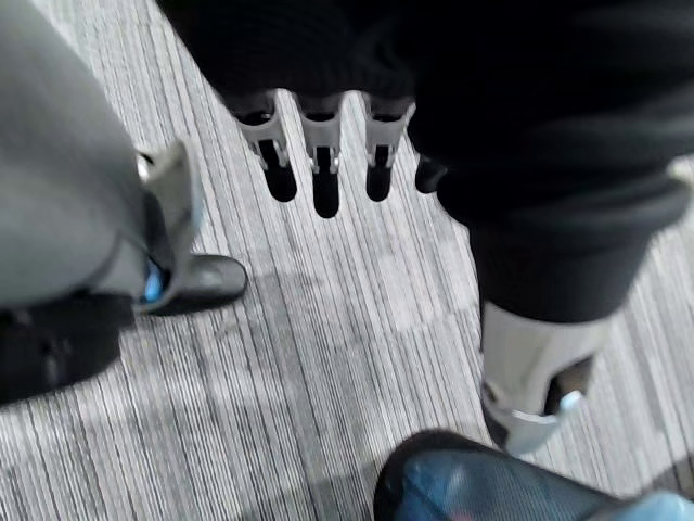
Verify: point (316, 127) has smaller depth from the camera than point (512, 381). Answer yes or no.
No.

distance from camera to point (556, 419)?
Approx. 7.2 cm.

Estimate the camera's range to point (31, 147).
Approx. 7.0 cm.

what depth is point (12, 71) at
Approx. 6.8 cm.

Compute the norm of the vector from point (556, 419) to point (177, 144).
Approx. 16.1 cm.

i need the depth for point (177, 144)
Approx. 13.7 cm.

